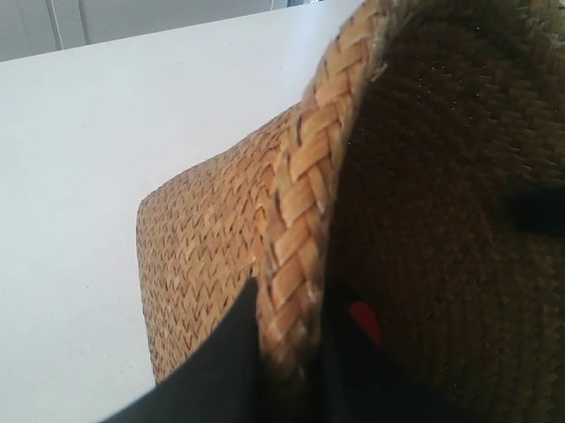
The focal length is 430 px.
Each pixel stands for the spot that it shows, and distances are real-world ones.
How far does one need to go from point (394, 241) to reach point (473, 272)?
1.57 inches

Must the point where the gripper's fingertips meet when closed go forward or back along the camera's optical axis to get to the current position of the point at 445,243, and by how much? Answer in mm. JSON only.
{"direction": "forward", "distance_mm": 101}

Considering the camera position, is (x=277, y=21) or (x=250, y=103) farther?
(x=277, y=21)

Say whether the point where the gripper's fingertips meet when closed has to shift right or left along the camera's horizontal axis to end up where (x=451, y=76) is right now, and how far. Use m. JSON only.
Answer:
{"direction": "right", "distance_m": 0.071}

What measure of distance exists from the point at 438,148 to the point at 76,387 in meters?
0.345

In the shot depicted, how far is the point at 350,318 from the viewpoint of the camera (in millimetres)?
92

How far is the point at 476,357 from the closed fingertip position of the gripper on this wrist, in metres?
0.130

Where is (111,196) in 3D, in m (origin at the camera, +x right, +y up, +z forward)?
(-0.190, -0.006, 0.490)

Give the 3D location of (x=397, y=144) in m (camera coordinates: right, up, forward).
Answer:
(0.057, 0.024, 0.214)

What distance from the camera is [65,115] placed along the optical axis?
55.4cm

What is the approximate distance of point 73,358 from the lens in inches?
14.99

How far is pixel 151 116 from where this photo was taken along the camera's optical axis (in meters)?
0.577

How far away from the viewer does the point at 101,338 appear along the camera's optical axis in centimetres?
39.4

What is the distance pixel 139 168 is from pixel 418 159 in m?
0.387

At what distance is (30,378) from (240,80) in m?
0.461

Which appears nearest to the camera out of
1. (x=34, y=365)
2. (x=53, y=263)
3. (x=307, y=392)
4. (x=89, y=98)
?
(x=307, y=392)

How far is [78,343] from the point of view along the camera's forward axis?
0.389m

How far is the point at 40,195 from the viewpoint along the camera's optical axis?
1.558 feet

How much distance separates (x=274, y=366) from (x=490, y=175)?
16.7cm

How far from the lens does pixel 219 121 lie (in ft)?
1.953

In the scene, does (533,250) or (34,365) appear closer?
(533,250)

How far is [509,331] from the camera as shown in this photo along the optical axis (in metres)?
0.203

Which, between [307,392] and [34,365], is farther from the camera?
[34,365]

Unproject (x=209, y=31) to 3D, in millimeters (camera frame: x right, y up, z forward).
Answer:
(-118, 266, 722)

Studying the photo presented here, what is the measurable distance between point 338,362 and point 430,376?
154mm

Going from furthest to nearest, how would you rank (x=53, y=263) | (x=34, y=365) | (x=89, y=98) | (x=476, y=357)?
(x=89, y=98)
(x=53, y=263)
(x=34, y=365)
(x=476, y=357)

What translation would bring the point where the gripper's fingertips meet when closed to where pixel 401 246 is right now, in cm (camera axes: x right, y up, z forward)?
(6.1, 0.3, 10.8)
